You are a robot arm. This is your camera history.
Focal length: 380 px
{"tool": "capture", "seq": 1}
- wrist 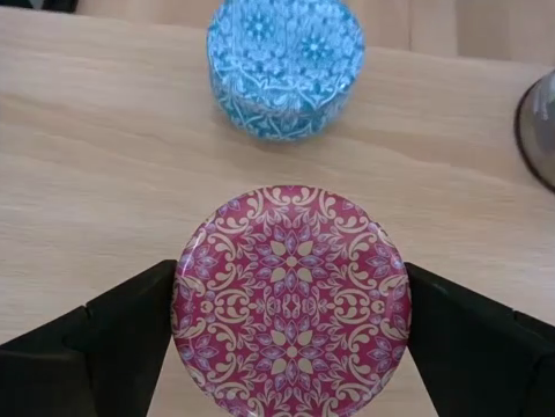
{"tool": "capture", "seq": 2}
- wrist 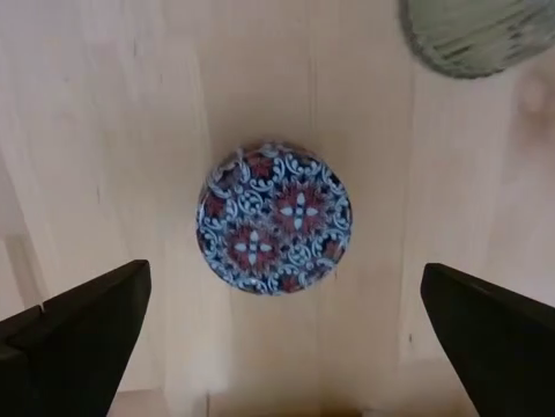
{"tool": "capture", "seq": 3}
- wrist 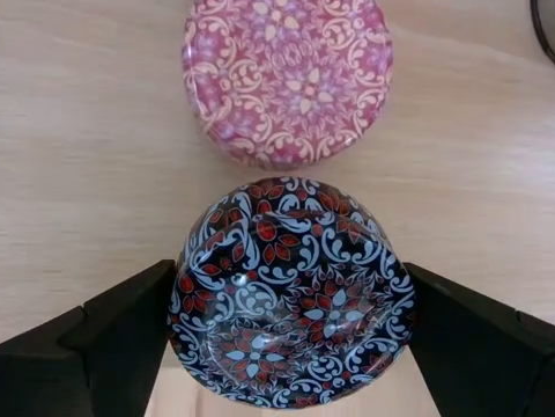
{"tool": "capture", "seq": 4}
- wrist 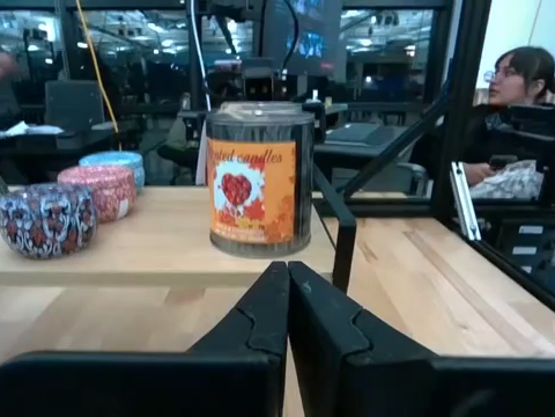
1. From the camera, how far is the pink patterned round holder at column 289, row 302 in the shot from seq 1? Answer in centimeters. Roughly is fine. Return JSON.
{"answer_cm": 9}
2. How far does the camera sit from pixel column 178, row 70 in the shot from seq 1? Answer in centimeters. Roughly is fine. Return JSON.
{"answer_cm": 18}
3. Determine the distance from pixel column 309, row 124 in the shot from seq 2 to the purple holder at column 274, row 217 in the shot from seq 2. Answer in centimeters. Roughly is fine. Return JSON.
{"answer_cm": 5}
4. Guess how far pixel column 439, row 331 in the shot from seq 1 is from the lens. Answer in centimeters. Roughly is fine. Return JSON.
{"answer_cm": 9}
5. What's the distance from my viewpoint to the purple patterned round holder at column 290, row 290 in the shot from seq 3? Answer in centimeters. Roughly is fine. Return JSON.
{"answer_cm": 8}
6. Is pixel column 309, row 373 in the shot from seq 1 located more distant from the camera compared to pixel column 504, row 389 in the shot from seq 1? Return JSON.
{"answer": true}
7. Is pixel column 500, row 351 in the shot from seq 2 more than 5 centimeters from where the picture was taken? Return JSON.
{"answer": true}
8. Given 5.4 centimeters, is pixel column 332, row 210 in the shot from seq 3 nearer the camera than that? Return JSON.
{"answer": false}
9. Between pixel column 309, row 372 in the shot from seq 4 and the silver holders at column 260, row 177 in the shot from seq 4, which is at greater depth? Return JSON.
{"answer": "silver holders at column 260, row 177 in the shot from seq 4"}
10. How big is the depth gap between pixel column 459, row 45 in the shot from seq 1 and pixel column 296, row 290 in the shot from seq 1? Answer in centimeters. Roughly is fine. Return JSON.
{"answer_cm": 29}
